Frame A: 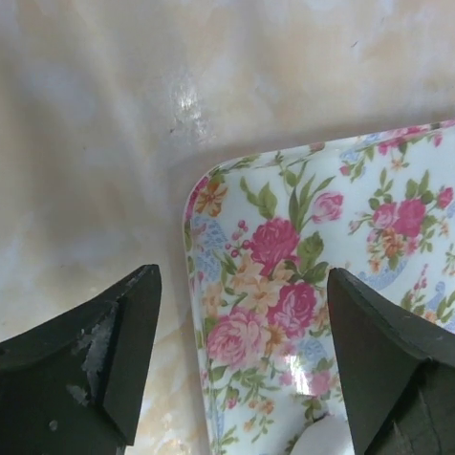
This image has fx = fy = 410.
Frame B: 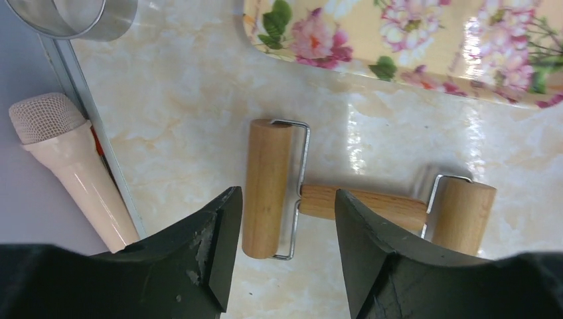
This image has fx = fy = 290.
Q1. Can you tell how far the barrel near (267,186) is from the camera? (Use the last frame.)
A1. The barrel near (267,186) sits about 20.4 centimeters away.

